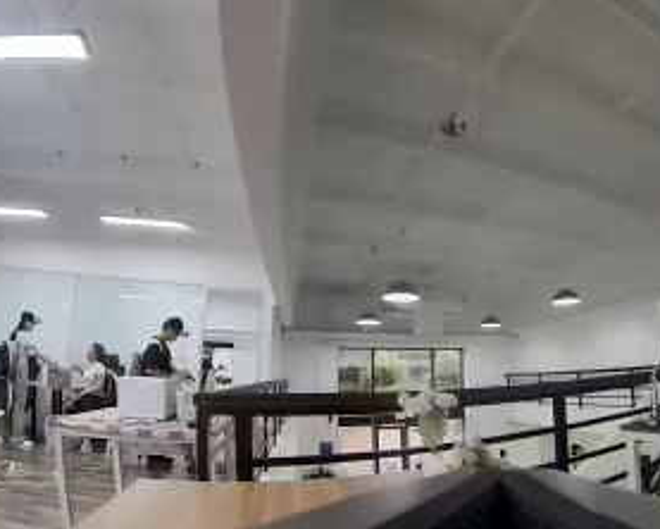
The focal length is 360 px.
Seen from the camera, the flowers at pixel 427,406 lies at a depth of 2.8 ft.
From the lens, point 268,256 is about 11.8 ft away.
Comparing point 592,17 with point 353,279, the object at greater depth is point 353,279.
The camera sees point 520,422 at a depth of 18.4 ft.
